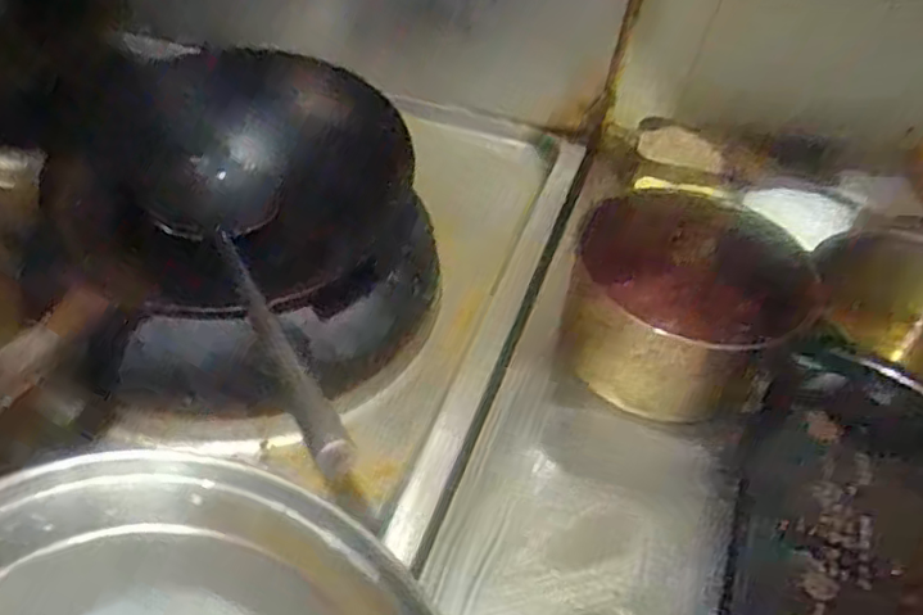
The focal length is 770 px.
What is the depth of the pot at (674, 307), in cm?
68.5
